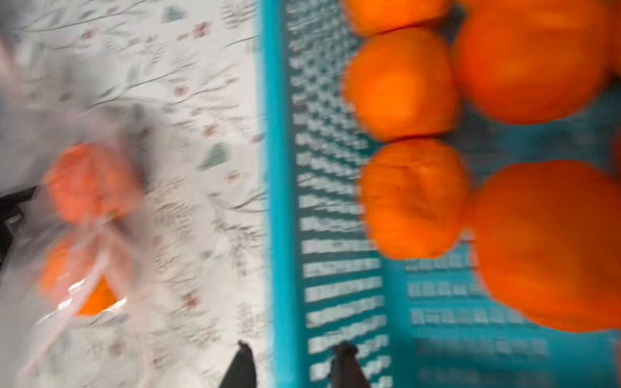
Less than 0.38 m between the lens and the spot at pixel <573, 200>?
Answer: Yep.
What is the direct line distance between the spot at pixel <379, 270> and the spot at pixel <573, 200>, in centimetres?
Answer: roughly 11.6 cm
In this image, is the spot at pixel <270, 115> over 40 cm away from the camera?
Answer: Nope.
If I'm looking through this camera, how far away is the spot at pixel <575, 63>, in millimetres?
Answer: About 179 mm from the camera.
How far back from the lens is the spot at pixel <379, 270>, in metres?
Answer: The spot at pixel <379, 270> sits about 0.250 m away.
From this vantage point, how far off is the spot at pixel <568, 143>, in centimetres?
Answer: 22.9 cm from the camera.
